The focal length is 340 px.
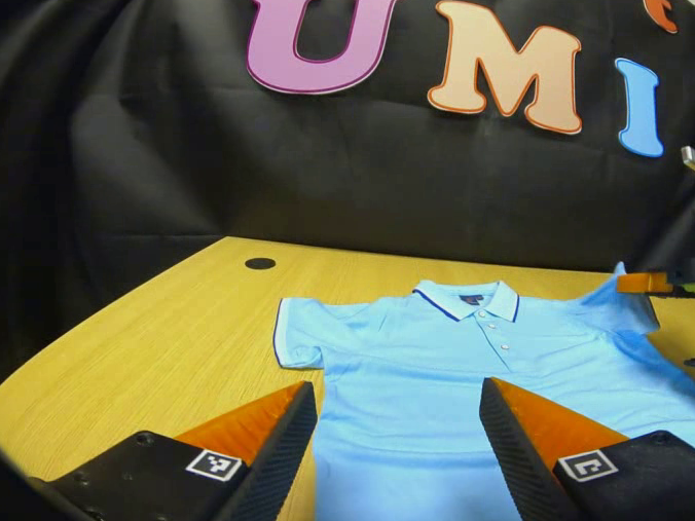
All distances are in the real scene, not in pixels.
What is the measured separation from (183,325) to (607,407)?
0.456 metres

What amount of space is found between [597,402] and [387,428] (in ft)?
0.671

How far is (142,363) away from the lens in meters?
0.266

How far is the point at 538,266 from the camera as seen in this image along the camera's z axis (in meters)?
0.603

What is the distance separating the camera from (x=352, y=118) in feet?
1.785

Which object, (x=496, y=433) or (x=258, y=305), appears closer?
(x=496, y=433)

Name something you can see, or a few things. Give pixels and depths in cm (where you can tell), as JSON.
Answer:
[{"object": "counter", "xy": [177, 344], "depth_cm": 30.6}, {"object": "sleeve", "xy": [624, 298]}, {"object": "shirt", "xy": [454, 385], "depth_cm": 27.2}]

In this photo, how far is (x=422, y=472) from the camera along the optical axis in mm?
178

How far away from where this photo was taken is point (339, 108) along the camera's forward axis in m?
0.539

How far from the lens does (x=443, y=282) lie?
0.510 m

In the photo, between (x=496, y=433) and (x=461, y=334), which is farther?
(x=461, y=334)

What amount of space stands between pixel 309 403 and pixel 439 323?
0.285m

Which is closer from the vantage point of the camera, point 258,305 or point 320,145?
point 258,305

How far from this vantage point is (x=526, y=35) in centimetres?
44.0

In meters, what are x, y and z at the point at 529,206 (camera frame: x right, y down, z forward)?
(0.352, -0.121, 0.560)

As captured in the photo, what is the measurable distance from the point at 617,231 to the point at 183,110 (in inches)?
38.77

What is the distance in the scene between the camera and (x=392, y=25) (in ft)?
1.548

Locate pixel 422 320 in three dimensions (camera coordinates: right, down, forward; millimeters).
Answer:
(90, 84, 390)
